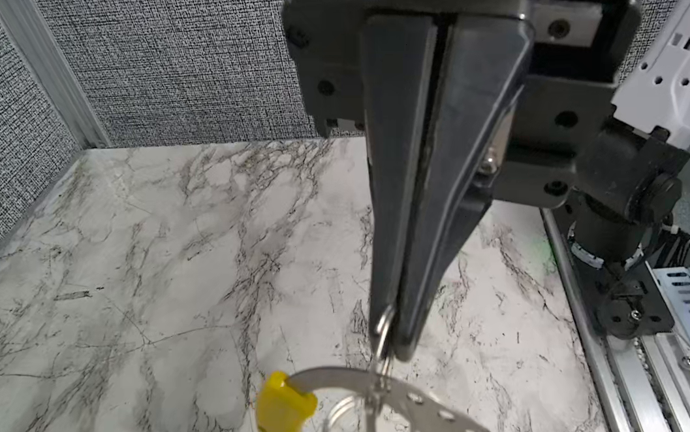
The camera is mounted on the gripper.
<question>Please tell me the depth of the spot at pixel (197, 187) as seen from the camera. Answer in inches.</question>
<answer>about 25 inches</answer>
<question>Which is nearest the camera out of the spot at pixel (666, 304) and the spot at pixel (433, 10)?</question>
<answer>the spot at pixel (433, 10)</answer>
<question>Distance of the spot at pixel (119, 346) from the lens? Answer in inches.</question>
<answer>about 18 inches</answer>
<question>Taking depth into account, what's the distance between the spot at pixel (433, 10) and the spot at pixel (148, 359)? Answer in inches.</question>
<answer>about 17 inches</answer>
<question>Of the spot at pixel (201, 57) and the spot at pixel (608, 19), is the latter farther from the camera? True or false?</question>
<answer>false</answer>
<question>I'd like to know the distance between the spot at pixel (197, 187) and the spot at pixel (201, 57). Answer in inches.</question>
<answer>about 8 inches</answer>
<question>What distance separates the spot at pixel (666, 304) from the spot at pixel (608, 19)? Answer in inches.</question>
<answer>about 15 inches</answer>
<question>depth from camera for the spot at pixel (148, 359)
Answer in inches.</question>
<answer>about 18 inches</answer>
